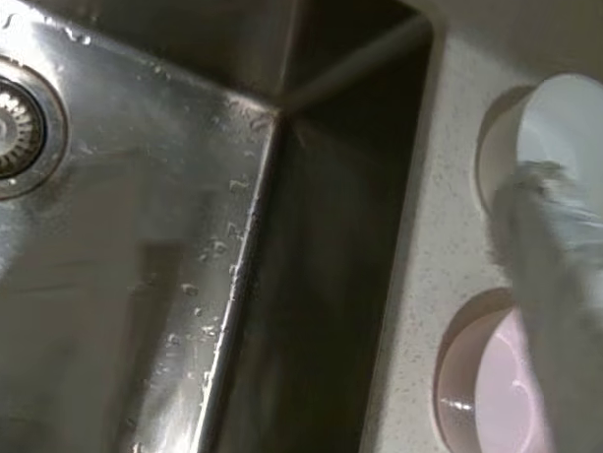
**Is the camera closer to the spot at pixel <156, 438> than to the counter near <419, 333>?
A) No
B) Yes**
A

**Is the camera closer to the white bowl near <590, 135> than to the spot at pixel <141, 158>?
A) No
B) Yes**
B

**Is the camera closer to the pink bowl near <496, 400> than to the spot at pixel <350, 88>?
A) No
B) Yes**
B

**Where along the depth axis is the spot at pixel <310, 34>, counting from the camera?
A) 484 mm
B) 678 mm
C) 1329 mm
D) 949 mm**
A

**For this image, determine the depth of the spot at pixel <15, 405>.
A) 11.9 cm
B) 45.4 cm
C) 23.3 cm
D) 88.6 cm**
B

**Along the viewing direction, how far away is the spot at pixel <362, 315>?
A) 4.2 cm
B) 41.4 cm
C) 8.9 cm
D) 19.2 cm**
B

